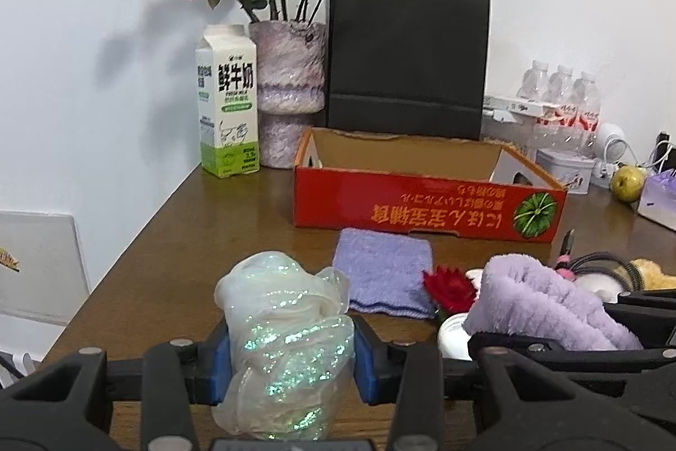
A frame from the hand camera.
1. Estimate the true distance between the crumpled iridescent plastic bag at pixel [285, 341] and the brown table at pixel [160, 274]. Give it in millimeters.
287 millimeters.
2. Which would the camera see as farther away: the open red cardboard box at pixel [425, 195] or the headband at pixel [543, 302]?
The open red cardboard box.
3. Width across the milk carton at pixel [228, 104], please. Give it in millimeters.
93 millimeters.
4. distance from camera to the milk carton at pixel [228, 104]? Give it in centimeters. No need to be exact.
61 centimeters.
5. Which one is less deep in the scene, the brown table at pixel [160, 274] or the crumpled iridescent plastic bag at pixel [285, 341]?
The crumpled iridescent plastic bag.
